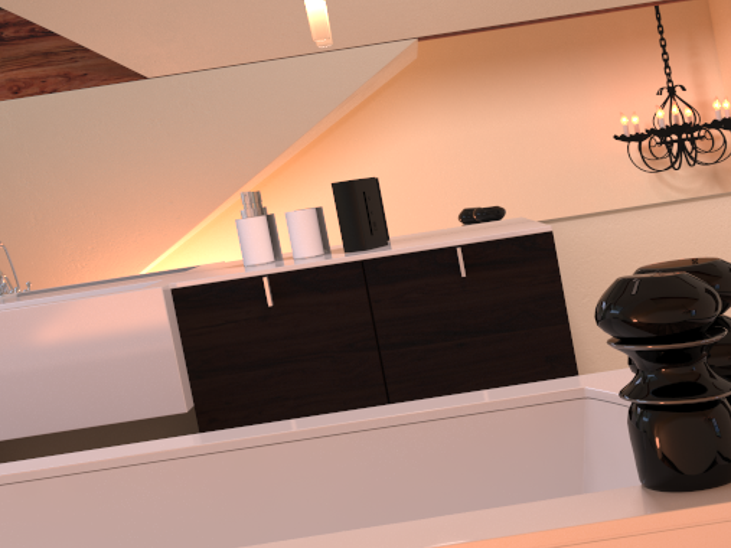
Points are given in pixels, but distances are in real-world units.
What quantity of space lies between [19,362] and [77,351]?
0.40ft

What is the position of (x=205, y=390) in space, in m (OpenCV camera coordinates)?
(-0.34, 0.25, 2.76)

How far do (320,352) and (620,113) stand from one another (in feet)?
3.11

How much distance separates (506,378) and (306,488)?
96cm

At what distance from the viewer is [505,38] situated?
3039 millimetres

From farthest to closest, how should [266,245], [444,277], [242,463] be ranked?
[266,245] > [444,277] > [242,463]

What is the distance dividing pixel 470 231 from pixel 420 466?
124 centimetres

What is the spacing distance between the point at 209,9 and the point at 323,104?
35 cm

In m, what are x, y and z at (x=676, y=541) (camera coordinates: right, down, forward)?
(0.28, 0.24, 1.15)

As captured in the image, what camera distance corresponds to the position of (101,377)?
268cm

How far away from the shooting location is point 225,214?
3.09 meters

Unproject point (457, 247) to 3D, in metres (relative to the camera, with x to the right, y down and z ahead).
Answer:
(0.20, -0.06, 2.71)

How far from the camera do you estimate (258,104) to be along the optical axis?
121 inches

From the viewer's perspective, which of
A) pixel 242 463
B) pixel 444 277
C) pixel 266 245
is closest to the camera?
pixel 242 463

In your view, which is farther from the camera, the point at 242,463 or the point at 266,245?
the point at 266,245

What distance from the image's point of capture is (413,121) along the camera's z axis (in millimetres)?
3056

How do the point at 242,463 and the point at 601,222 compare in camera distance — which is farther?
the point at 601,222

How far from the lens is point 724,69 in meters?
3.02

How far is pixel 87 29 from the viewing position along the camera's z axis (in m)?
3.07

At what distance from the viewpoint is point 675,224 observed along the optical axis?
3.06m

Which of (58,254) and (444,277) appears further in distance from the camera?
(58,254)

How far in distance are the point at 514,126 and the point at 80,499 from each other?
61.2 inches

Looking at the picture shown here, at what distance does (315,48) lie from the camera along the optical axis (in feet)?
10.0
